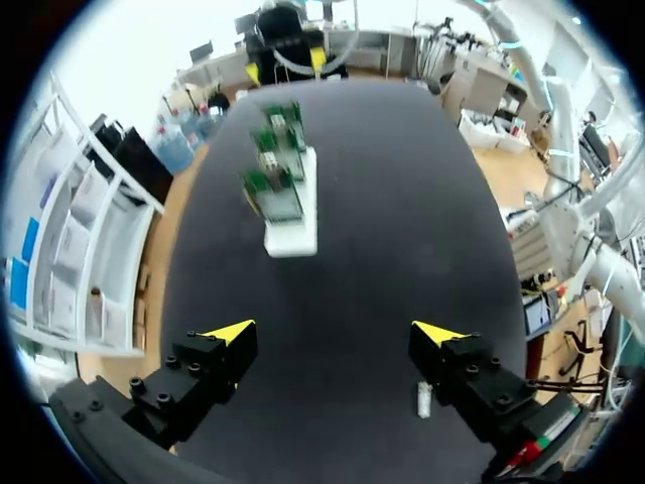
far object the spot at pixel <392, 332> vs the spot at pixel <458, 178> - the spot at pixel <458, 178>
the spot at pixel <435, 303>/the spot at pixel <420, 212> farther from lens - the spot at pixel <420, 212>
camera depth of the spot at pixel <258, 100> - 55.1 cm
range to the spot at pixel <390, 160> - 40.1 cm
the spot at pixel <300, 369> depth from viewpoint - 25.7 cm
